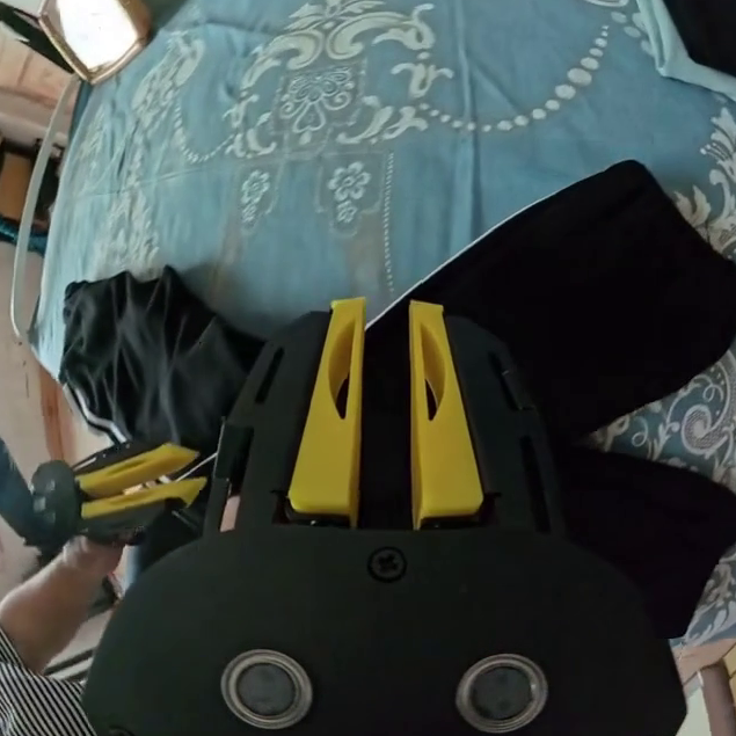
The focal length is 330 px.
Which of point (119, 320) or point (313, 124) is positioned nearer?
point (313, 124)

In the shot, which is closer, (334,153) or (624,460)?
(624,460)

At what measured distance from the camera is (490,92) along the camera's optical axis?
17.3cm

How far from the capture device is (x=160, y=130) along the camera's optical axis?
350 mm

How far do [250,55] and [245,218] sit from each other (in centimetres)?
23.5

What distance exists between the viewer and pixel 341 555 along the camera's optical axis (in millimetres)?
52

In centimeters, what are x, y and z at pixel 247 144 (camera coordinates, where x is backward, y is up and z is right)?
(-27.5, 22.6, -13.1)

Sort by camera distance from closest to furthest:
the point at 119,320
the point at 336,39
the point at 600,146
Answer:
the point at 600,146
the point at 336,39
the point at 119,320

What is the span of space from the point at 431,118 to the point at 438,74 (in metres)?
0.046

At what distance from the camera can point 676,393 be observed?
0.150 m

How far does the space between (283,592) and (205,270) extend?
0.331m

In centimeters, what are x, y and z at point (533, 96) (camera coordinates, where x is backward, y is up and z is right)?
(-16.0, 19.0, 11.8)

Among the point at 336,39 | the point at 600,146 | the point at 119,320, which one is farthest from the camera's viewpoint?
the point at 119,320

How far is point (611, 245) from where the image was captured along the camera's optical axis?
14.7 cm

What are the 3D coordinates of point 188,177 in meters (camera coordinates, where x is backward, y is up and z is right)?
(-0.319, 0.221, -0.225)

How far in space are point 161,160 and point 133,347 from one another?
0.262 meters

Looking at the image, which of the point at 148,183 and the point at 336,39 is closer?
the point at 336,39

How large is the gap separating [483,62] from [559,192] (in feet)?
0.438

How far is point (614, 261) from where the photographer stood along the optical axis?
5.81 inches

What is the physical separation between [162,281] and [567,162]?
0.372 m

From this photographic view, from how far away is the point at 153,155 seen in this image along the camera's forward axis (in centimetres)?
35.8

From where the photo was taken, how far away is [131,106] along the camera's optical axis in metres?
0.401

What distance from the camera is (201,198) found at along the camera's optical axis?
308 millimetres
